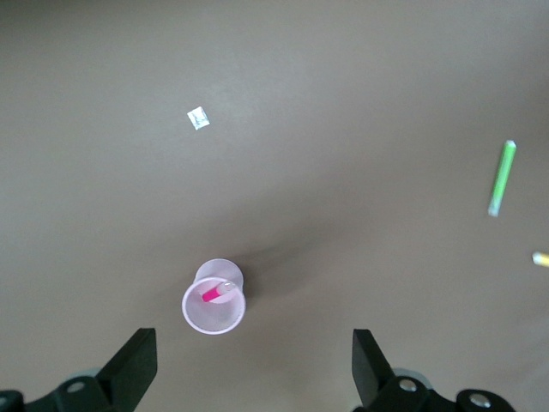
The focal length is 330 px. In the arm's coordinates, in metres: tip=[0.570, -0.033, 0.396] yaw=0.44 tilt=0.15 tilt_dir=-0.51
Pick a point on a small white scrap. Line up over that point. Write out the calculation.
Small white scrap: pixel (199, 119)
Spot straight below the gripper: (250, 197)
Gap right in the picture ≈ -0.077 m
Gap up in the picture ≈ 0.128 m
Picture right, in the arm's axes = (cos(yaw), sin(yaw)) = (cos(0.44), sin(0.44)) = (0.905, 0.426)
Picture up, in the arm's axes = (-sin(yaw), cos(yaw)) = (-0.426, 0.905)
Move = gap right × picture right + gap up × picture up = -0.077 × (0.905, 0.426) + 0.128 × (-0.426, 0.905) = (-0.124, 0.083) m
Target = tip + move = (0.570, -0.033) + (-0.124, 0.083) = (0.446, 0.050) m
Distance to move = √((-0.124)² + 0.083²) = 0.149 m
Already lined up (within 0.02 m)? 0.149 ≥ 0.02, so no
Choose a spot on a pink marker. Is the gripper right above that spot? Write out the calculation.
Pink marker: pixel (207, 298)
Spot straight below the gripper: (250, 197)
Gap right in the picture ≈ -0.078 m
Gap up in the picture ≈ -0.166 m
Picture right, in the arm's axes = (cos(yaw), sin(yaw)) = (cos(0.44), sin(0.44)) = (0.905, 0.426)
Picture up, in the arm's axes = (-sin(yaw), cos(yaw)) = (-0.426, 0.905)
Move = gap right × picture right + gap up × picture up = -0.078 × (0.905, 0.426) + (-0.166) × (-0.426, 0.905) = (0.000, -0.183) m
Target = tip + move = (0.570, -0.033) + (0.000, -0.183) = (0.570, -0.216) m
Distance to move = √(0.000² + (-0.183)²) = 0.183 m
Lined up (within 0.02 m)? 0.183 ≥ 0.02, so no
